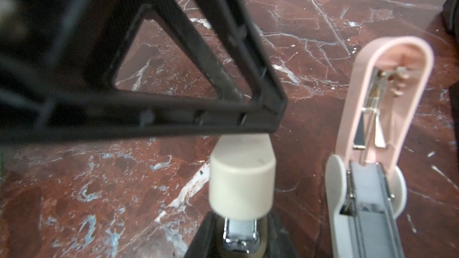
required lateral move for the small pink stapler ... right
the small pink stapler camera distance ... 0.09 m
